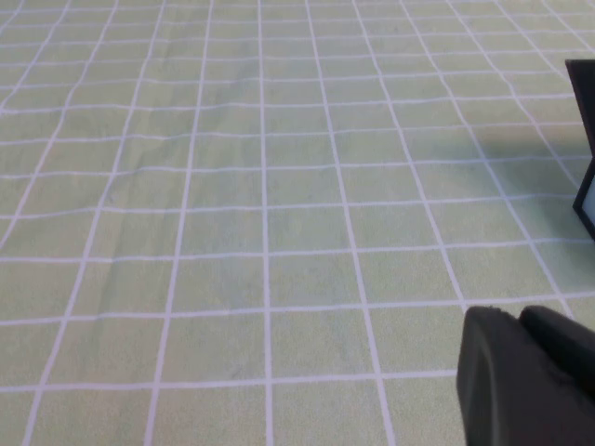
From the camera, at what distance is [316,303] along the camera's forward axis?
0.293m

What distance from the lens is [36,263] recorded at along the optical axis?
32.4cm

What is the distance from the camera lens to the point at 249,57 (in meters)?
0.522

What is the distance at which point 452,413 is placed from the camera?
0.800 feet

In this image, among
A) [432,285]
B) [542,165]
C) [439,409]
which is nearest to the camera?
[439,409]

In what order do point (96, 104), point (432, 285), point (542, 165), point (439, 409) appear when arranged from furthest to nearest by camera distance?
1. point (96, 104)
2. point (542, 165)
3. point (432, 285)
4. point (439, 409)

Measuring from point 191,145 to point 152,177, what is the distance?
0.149ft

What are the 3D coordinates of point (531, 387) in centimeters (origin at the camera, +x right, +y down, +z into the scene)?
(3.2, 2.2, 7.7)

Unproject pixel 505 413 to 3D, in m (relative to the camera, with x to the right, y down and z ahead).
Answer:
(0.026, 0.022, 0.069)

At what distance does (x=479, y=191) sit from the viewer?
1.170ft

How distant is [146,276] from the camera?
313 millimetres

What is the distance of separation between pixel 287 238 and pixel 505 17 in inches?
15.14

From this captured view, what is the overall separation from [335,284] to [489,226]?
0.337 ft

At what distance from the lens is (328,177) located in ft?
1.234

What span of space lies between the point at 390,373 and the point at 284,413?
0.052 m

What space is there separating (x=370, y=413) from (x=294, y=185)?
0.170 meters

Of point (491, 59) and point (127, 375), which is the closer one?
point (127, 375)

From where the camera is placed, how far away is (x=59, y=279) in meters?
0.314

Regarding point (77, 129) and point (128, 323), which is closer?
point (128, 323)

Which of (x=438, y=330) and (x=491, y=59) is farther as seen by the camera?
(x=491, y=59)

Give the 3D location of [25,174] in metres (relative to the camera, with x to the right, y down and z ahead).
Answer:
(-0.185, -0.039, 0.391)

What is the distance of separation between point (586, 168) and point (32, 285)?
1.138 feet

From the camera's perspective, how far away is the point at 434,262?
1.023ft
